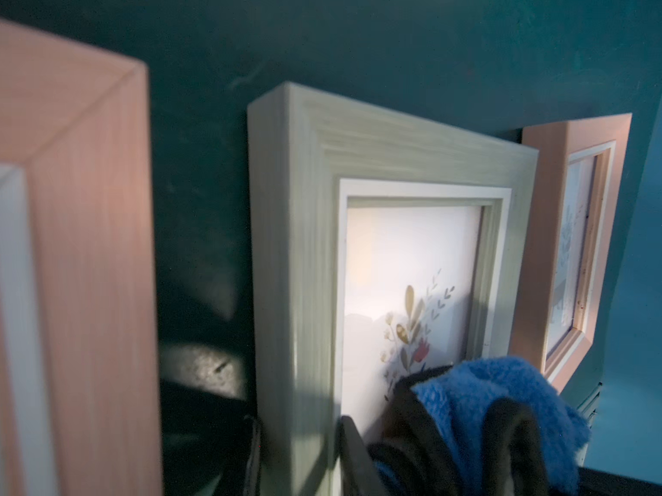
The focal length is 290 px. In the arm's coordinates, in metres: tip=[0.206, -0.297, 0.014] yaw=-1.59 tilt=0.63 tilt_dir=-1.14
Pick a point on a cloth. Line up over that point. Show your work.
Cloth: pixel (483, 399)
Spot straight below the gripper: (298, 409)
Offset right in the picture ≈ 0.060 m
Offset up in the picture ≈ -0.004 m
Picture right, in the arm's axes = (cos(yaw), sin(yaw)) = (cos(-1.59), sin(-1.59)) = (-0.019, -1.000)
Picture up, in the arm's axes = (-sin(yaw), cos(yaw)) = (1.000, -0.019)
Move = offset right × picture right + offset up × picture up = 0.060 × (-0.019, -1.000) + (-0.004) × (1.000, -0.019) = (-0.005, -0.060) m
New position = tip + move = (0.206, -0.297) + (-0.005, -0.060) = (0.201, -0.357) m
Length of the move = √((-0.005)² + (-0.060)²) = 0.060 m
Lined up before moving (within 0.02 m)? 0.060 ≥ 0.02, so no
